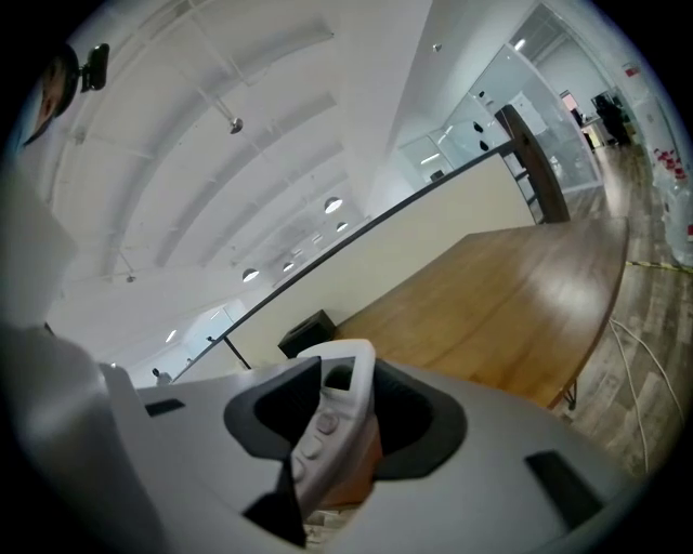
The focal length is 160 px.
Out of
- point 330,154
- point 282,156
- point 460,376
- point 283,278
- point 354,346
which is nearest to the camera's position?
point 354,346

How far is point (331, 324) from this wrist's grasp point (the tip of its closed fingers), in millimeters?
568

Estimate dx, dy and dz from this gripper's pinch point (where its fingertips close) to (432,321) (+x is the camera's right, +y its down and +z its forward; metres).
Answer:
(0.188, 0.046, 0.214)

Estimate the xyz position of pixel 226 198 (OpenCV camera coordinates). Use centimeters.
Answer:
(-261.1, -166.6, 285.4)

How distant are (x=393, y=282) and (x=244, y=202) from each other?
4.14m

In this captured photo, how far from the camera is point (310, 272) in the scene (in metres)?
0.66

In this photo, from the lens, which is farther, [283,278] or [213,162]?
[283,278]

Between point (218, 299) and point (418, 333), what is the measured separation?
5.54 m

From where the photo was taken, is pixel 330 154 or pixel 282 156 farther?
pixel 330 154

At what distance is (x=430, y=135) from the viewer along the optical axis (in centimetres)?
286.2

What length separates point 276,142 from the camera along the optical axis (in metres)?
2.49

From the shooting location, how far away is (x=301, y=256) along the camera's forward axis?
5.71 m

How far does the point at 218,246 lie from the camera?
12.270ft

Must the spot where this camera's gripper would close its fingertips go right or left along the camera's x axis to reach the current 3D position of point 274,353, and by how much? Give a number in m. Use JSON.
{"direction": "left", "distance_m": 0.350}

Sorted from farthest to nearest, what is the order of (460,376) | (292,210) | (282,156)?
(292,210)
(282,156)
(460,376)

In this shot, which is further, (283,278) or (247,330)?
(283,278)

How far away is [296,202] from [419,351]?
16.269 ft

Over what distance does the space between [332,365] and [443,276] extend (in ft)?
1.55

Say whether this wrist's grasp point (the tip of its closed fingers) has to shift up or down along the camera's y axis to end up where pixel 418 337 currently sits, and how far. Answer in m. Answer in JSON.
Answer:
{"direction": "down", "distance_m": 0.073}

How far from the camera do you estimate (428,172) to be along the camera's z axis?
3027mm

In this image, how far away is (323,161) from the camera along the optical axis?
3646 mm

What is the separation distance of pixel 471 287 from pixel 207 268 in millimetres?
5768

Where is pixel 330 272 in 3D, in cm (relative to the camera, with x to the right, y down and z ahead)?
(-7.0, -1.5, 65.5)

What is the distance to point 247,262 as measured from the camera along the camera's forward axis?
5146 millimetres

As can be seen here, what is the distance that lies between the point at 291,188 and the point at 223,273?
3.43 meters

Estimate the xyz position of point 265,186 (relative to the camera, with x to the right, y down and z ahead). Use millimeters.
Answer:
(-1920, -2083, 3305)

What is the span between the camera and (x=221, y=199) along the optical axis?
277.1 cm
